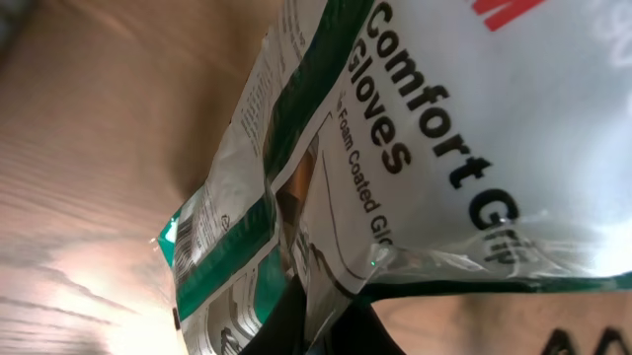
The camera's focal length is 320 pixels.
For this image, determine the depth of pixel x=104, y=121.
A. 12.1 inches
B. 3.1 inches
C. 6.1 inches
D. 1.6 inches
A
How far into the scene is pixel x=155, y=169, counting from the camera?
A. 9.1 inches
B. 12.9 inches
B
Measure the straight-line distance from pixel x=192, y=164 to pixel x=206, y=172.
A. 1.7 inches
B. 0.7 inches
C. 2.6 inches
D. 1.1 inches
B
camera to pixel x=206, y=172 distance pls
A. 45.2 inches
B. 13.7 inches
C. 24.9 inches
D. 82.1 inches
B
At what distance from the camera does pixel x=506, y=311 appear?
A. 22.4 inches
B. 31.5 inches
A
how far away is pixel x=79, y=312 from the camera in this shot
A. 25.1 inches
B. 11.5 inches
B
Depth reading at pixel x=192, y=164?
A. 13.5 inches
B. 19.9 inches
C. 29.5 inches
A
